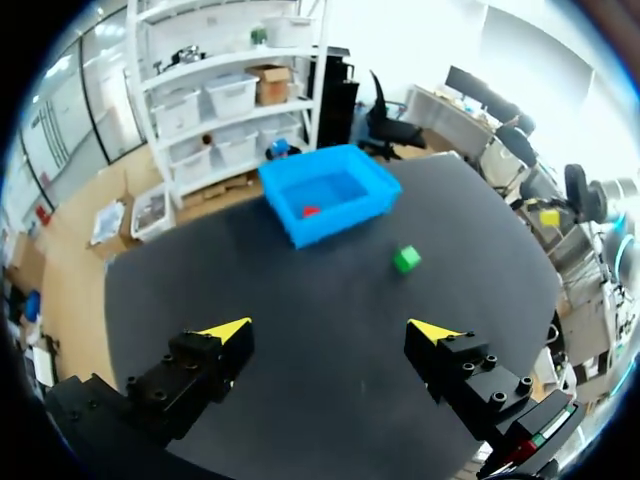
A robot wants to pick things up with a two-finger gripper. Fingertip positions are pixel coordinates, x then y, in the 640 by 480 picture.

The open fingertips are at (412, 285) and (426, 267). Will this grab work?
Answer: No

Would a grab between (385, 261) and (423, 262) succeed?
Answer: Yes

